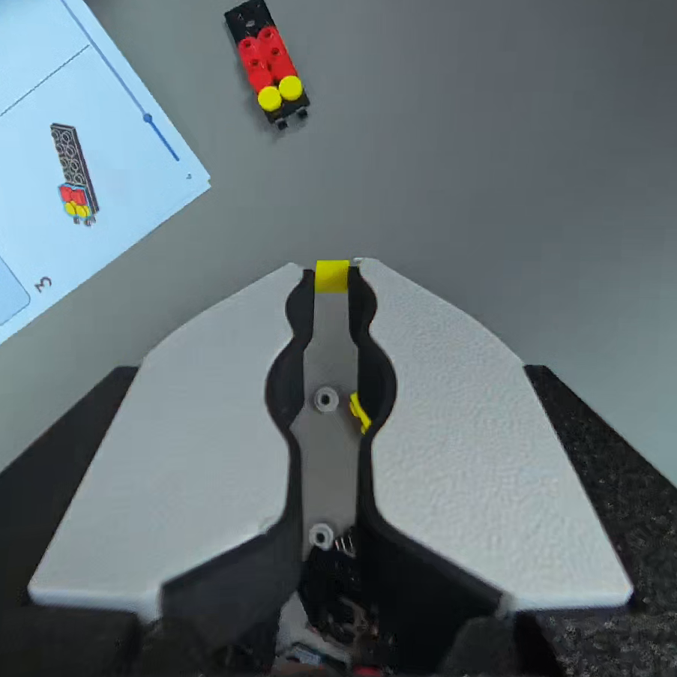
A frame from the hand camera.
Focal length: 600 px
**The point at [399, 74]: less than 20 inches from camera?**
Yes

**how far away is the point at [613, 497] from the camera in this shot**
I'd estimate 3.0 inches.

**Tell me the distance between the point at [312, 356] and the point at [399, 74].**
Just about 4.1 inches.

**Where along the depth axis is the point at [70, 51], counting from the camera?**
The point at [70, 51] sits about 8.3 inches away.

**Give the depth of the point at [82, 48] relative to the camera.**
Approximately 8.3 inches.

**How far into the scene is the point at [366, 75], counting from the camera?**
Maybe 8.2 inches.

